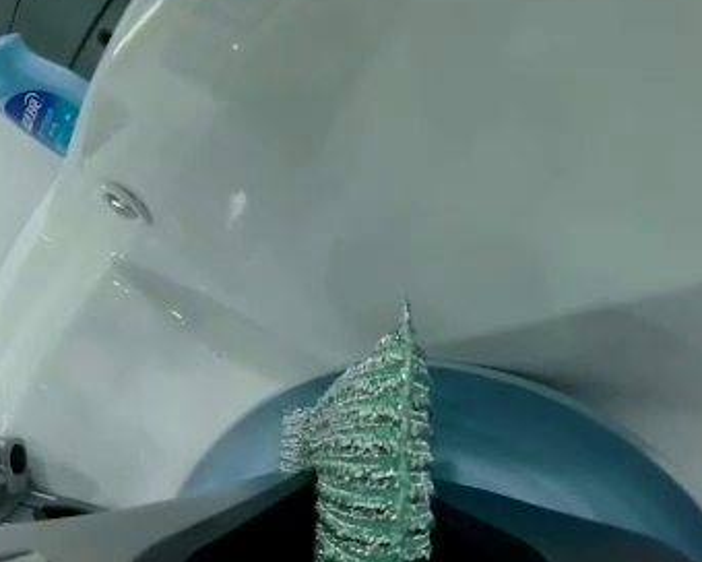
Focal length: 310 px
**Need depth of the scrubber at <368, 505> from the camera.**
Depth: 7.2 cm.

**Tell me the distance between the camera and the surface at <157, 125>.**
That's 6.8 cm.

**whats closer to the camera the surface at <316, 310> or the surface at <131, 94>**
It looks like the surface at <131, 94> is nearer.

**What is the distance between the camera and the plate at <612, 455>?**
About 6.2 cm.

